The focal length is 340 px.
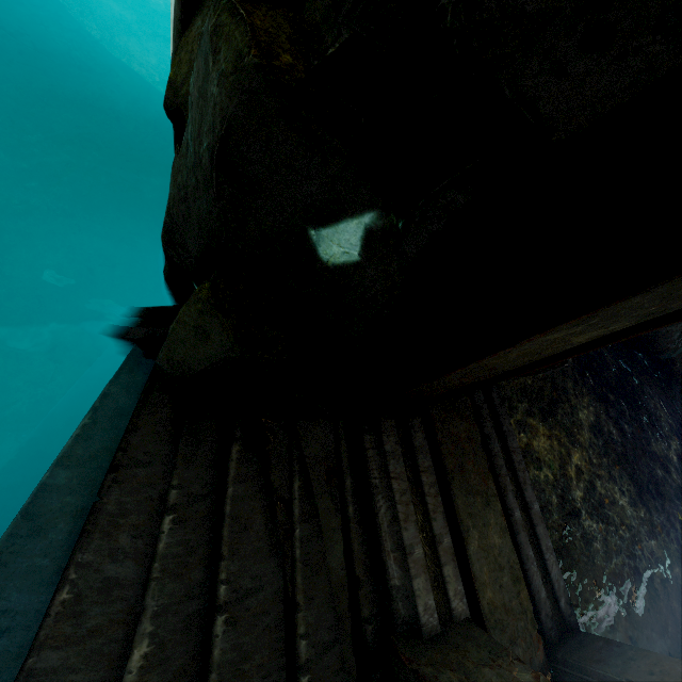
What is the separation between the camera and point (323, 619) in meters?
2.81

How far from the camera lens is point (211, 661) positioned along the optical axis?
264 centimetres

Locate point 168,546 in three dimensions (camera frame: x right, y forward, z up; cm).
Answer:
(-152, 301, -181)

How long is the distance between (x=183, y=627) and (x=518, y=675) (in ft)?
8.36

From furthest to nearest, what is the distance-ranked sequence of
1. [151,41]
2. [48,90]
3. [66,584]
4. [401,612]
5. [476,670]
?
[151,41] > [48,90] > [66,584] > [401,612] > [476,670]

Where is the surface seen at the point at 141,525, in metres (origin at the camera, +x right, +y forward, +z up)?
(-1.86, 3.18, -1.73)

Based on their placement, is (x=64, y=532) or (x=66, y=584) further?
(x=64, y=532)

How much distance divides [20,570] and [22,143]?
17.9 feet

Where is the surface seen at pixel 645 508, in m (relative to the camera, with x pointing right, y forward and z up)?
(4.05, 4.54, -2.23)

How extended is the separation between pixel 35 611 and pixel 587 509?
5.57 metres

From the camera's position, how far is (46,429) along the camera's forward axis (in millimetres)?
3566

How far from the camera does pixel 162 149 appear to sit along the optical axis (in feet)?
19.5

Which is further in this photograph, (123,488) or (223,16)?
(123,488)

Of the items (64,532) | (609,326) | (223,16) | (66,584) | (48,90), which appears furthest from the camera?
(48,90)

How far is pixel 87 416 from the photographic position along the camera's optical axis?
3.53m

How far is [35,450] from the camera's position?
3463 mm

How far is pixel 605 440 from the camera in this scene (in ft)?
15.7

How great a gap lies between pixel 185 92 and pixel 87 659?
5.09 meters

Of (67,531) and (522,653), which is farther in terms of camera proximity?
(67,531)

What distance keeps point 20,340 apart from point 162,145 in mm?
4009

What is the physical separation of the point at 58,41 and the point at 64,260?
4267 mm

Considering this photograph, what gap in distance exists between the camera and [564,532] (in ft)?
12.1

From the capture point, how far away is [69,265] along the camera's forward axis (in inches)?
179
